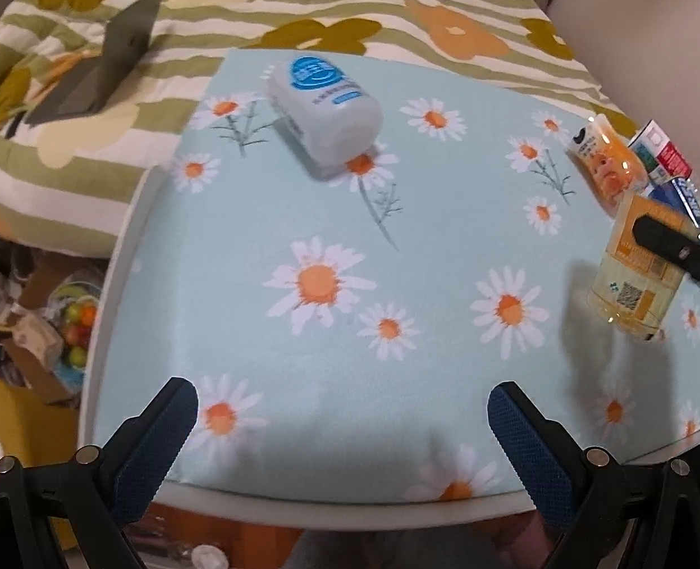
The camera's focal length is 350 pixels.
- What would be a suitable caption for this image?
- A gripper reaches over a daisy-patterned table beside a bed.
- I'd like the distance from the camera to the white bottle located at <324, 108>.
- 20cm.
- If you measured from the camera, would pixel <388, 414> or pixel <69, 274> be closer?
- Pixel <388, 414>.
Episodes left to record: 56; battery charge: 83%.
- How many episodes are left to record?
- There are 56 episodes left to record.
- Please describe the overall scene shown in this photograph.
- The photograph looks down on a light blue surface decorated with daisies, with a white bottle near the far edge and several packaged items gathered on the right. Behind it is a bed with a striped, floral cover and a laptop, while the jaws of a gripper are visible at the bottom corners.
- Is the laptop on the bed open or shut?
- The laptop on the bed is open.
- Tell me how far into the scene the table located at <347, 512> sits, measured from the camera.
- 16cm.
